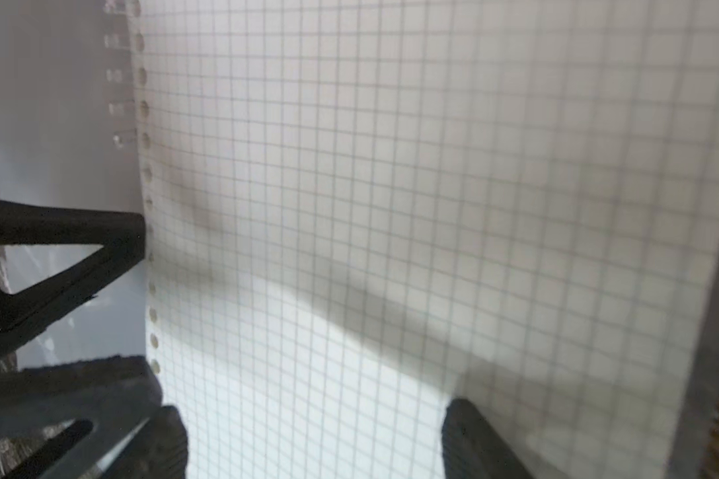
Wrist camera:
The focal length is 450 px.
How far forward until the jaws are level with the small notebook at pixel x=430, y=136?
Approx. 2.4cm
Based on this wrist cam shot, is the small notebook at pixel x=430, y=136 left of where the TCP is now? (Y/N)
N
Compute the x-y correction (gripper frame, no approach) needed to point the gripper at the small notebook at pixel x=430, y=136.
Right 2.4cm and up 5.3cm
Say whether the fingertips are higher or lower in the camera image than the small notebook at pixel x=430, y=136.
Lower
